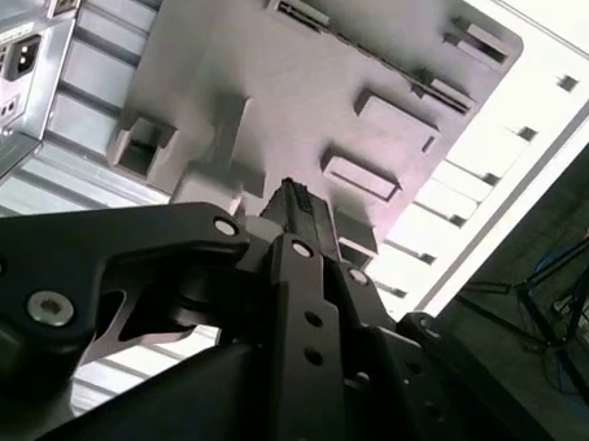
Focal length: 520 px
### How far back from the lens is pixel (454, 341)?
5 inches

### what's the real distance pixel (454, 341) to pixel (82, 123)
13 inches

### Can you tell how much farther the camera is from pixel (153, 142) than from pixel (507, 431)?
10 inches

### please estimate depth for pixel (70, 136)
15 inches

